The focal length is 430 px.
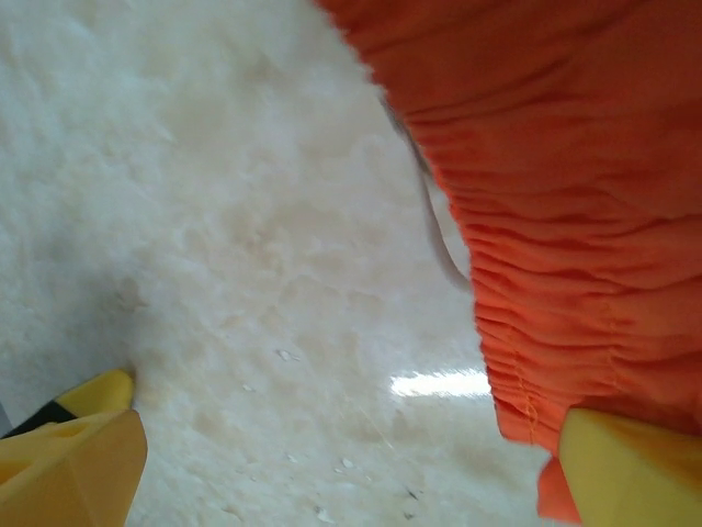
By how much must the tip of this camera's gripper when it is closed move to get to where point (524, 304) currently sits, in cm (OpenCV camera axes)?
(4.0, -2.7, 0.8)

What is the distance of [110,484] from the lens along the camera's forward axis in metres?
0.08

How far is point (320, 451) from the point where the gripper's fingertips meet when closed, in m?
0.19

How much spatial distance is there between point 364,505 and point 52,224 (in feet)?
1.13

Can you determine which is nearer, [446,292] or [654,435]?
[654,435]

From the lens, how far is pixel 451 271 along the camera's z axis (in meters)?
0.18

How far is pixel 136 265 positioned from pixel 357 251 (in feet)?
0.64

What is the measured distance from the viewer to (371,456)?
0.782 feet

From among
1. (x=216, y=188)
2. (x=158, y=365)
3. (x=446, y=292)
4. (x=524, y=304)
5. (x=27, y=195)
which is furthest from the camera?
(x=27, y=195)

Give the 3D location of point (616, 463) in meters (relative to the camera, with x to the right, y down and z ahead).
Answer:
(0.047, 0.035, 0.076)

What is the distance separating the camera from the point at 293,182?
21.1 centimetres

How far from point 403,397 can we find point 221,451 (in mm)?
186

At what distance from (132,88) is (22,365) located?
46.3 cm

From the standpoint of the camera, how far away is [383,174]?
18.2 centimetres

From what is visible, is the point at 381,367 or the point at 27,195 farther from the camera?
the point at 27,195

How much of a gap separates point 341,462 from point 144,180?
0.22 metres

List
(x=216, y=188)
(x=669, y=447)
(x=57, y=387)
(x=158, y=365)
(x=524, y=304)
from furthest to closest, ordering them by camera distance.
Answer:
(x=57, y=387)
(x=158, y=365)
(x=216, y=188)
(x=524, y=304)
(x=669, y=447)

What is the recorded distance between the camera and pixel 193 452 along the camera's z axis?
13.91 inches

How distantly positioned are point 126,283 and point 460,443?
268 mm

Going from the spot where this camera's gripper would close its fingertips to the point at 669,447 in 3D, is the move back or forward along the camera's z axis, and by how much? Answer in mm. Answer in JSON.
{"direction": "back", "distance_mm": 21}

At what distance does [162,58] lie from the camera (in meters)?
0.23

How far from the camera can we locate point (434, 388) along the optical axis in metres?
0.20

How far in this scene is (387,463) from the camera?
9.17 inches

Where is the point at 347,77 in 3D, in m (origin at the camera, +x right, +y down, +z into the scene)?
(-0.002, -0.079, 0.178)

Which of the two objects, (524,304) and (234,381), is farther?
(234,381)

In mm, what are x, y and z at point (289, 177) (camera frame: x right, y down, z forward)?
(-30, -44, 211)

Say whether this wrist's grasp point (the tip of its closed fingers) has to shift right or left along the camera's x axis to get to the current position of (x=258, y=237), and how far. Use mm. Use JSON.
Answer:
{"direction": "left", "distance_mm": 51}
